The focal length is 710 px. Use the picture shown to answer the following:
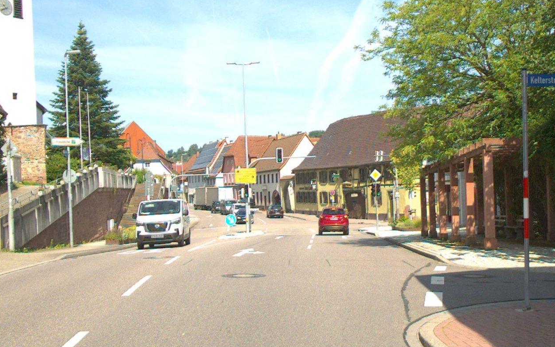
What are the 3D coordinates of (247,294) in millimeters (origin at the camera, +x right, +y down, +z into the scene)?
(-452, 1778, 10939)

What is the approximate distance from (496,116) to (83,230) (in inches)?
922

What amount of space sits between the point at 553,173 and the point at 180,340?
53.3 feet

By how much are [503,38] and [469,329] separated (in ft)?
62.6

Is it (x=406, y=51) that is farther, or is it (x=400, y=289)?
(x=406, y=51)

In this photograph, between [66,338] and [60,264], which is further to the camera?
[60,264]

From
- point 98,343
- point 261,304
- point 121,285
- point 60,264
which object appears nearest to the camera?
point 98,343

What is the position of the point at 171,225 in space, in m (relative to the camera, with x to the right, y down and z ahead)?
(-4.24, 2.01, 28.76)

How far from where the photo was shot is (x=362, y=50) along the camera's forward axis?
80.3 feet

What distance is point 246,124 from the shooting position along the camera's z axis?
5371cm

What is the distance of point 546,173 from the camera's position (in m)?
21.7

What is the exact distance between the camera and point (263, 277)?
44.6 ft

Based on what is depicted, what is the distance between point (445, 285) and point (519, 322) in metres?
4.13

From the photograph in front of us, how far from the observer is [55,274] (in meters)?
15.1

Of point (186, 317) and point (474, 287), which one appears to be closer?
point (186, 317)

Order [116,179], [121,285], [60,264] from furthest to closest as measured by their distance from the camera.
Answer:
1. [116,179]
2. [60,264]
3. [121,285]

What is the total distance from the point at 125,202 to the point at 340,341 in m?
55.8

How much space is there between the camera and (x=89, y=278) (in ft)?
45.8

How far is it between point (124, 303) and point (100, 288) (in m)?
2.24

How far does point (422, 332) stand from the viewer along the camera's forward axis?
311 inches

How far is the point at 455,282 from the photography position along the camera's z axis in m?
12.3

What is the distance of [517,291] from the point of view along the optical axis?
10.8 m

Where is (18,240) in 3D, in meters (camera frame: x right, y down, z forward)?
(-8.32, 2.05, 23.19)
